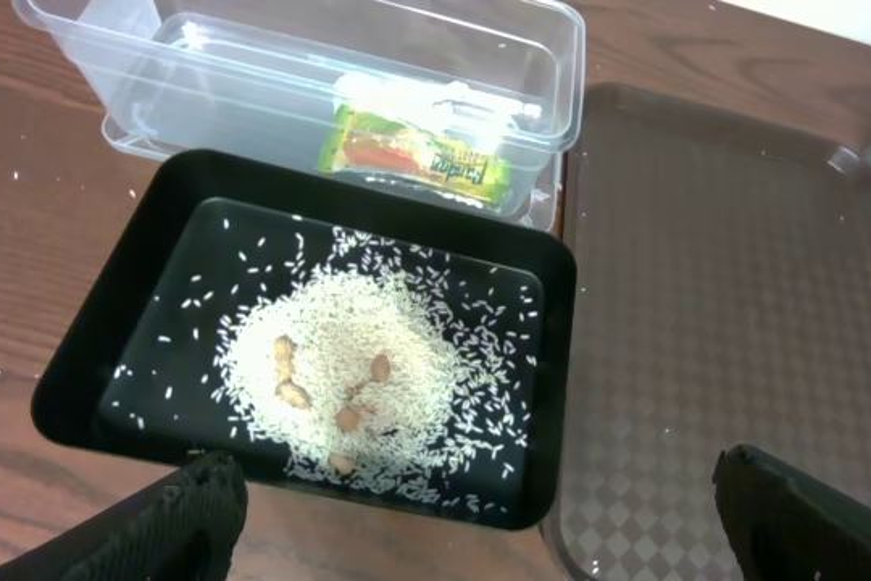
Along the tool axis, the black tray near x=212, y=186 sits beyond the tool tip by 28 centimeters.
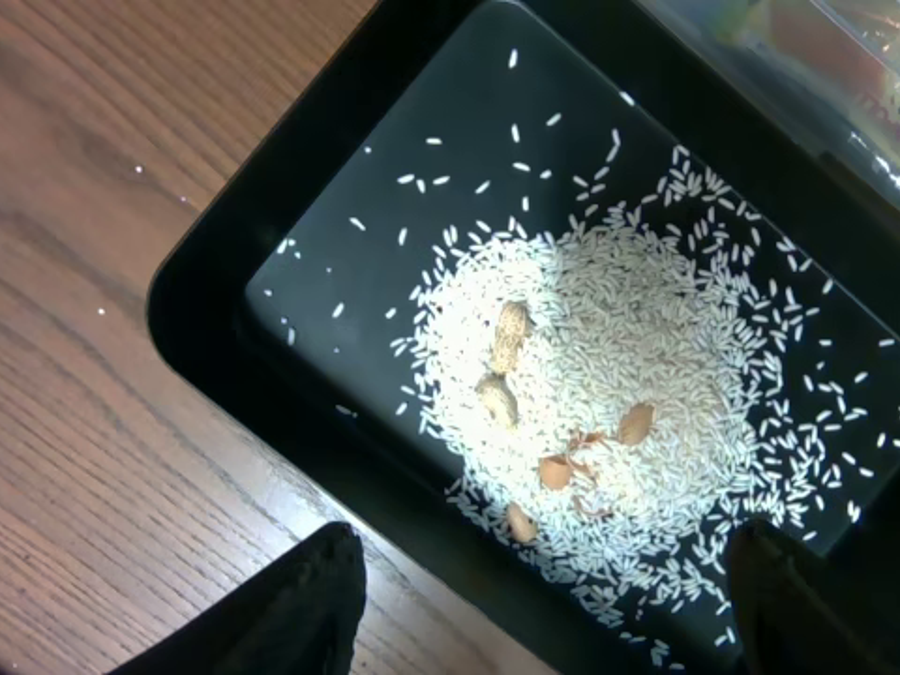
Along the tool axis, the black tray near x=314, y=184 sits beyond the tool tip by 16 centimeters.
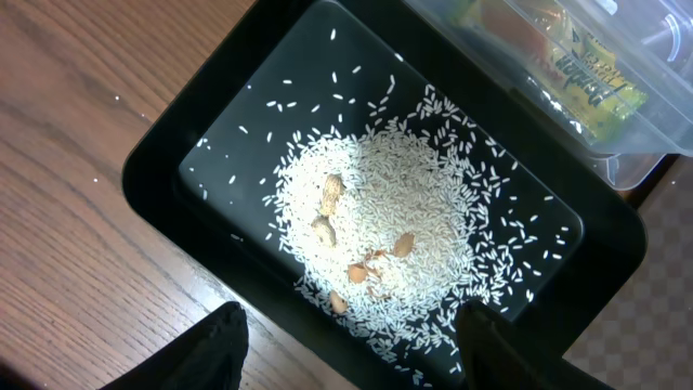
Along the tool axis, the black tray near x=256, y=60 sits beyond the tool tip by 17 centimeters.
